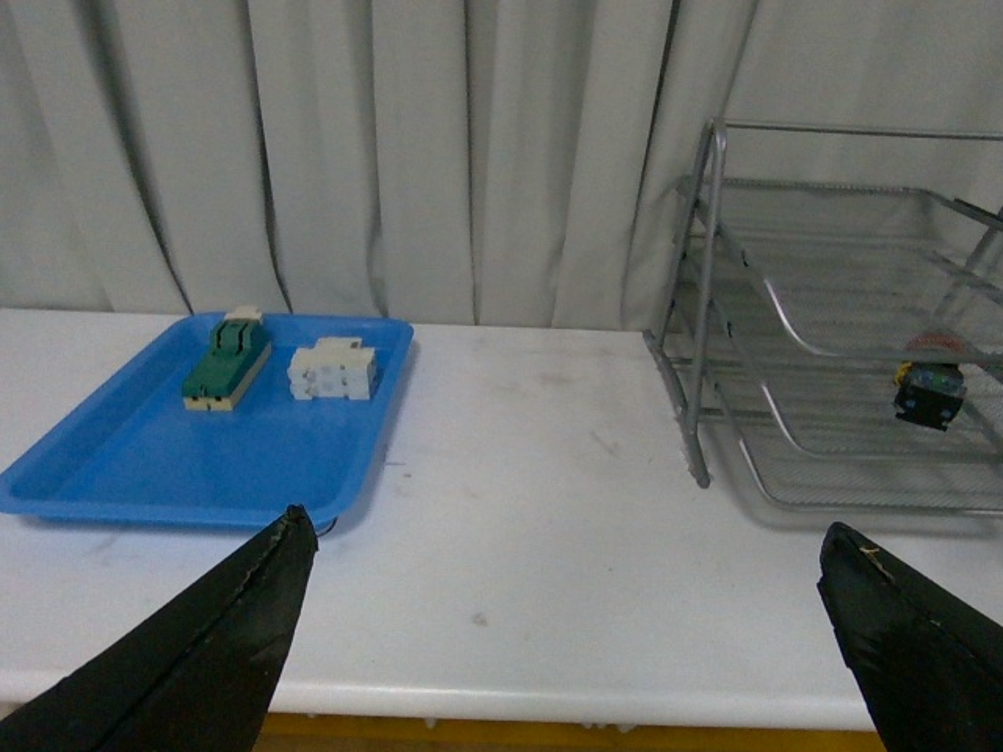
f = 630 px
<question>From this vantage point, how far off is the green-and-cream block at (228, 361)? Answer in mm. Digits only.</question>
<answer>604</answer>
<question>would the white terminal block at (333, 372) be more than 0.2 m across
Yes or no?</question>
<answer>No</answer>
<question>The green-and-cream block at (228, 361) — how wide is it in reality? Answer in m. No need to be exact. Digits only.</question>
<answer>0.05</answer>
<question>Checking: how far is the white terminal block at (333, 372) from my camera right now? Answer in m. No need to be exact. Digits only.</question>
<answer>0.59</answer>
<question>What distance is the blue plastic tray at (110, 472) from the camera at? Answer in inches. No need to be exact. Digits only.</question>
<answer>20</answer>
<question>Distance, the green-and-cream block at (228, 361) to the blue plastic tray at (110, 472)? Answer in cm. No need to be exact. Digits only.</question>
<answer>15</answer>
